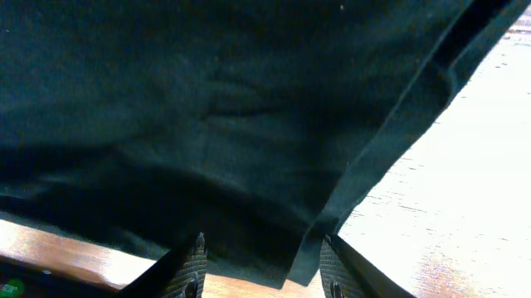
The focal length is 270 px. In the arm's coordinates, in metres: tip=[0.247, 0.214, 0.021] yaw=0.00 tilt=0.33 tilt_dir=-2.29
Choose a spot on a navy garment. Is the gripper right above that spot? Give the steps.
Navy garment: pixel (216, 117)
Spot straight below the gripper: (278, 185)
Error right in the image ≈ -0.026 m
Error up in the image ≈ 0.030 m
Image right, in the arm's axes = (cos(yaw), sin(yaw)) = (cos(0.00), sin(0.00)) = (1.000, 0.000)
Image up, in the arm's axes = (-sin(yaw), cos(yaw)) = (0.000, 1.000)
Move = error right × image right + error up × image up = -0.026 × (1.000, 0.000) + 0.030 × (0.000, 1.000) = (-0.026, 0.030) m
Target = tip + move = (0.247, 0.214) + (-0.026, 0.030) = (0.221, 0.244) m
Distance to move = √((-0.026)² + 0.030²) = 0.040 m
Lined up (within 0.02 m)? 0.040 ≥ 0.02, so no
